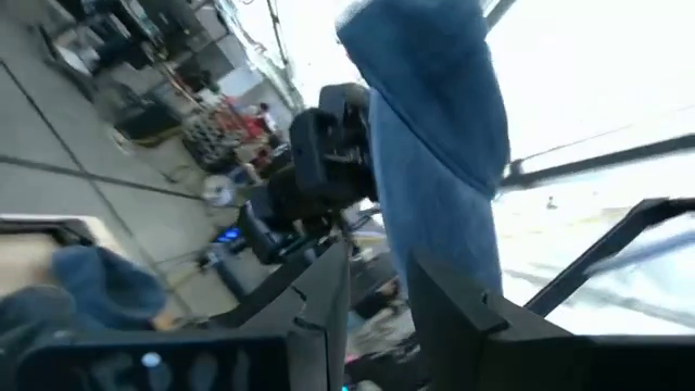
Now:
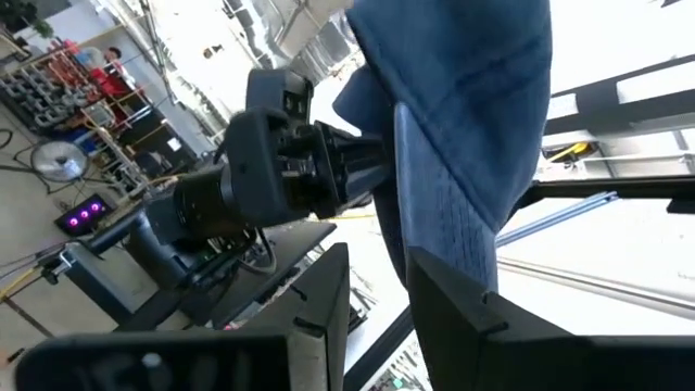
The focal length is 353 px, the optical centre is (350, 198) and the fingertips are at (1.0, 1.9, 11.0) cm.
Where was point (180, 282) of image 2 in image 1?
[269, 254]
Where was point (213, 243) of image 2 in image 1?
[297, 225]
